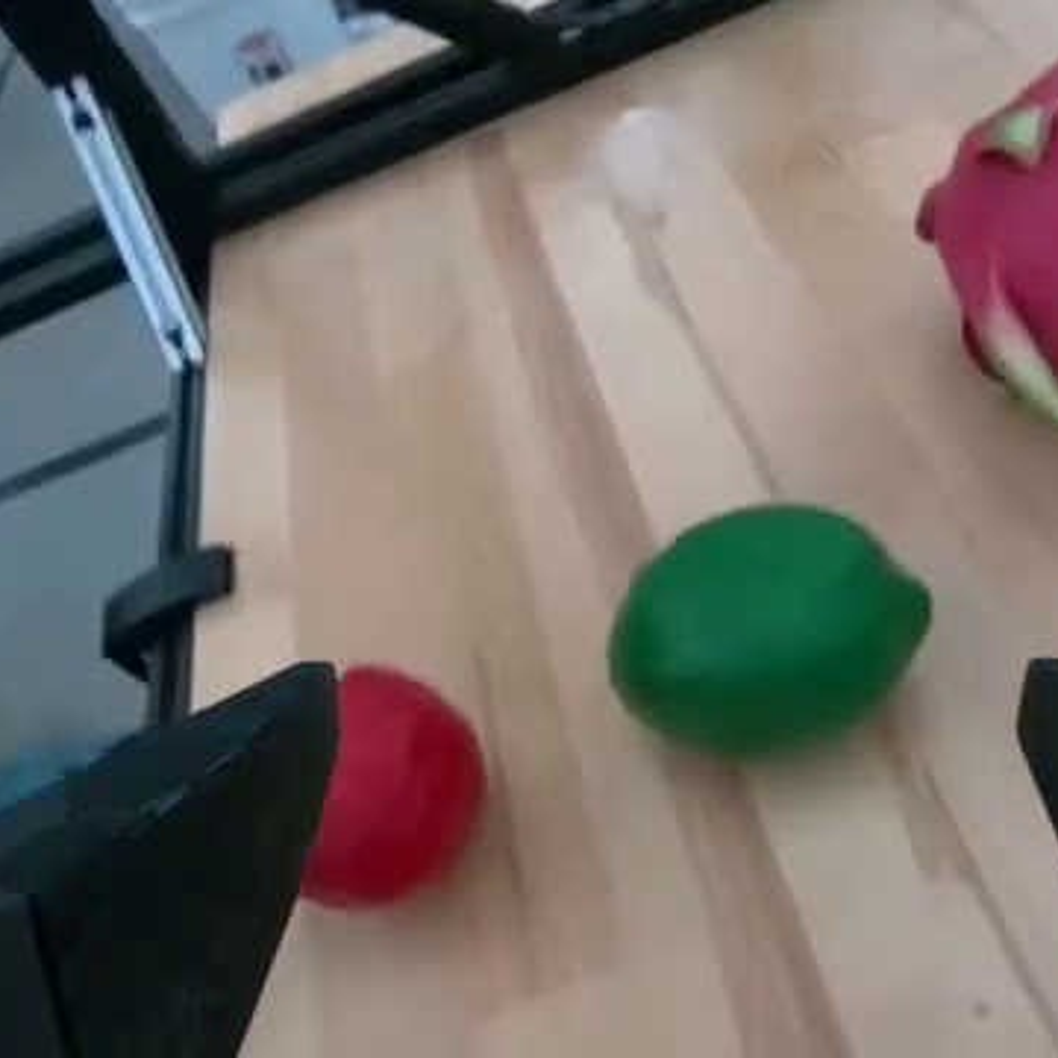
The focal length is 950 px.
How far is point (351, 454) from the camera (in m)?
0.41
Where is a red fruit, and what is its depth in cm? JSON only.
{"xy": [389, 780], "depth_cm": 24.8}
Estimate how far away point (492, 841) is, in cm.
28.3
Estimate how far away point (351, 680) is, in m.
0.26
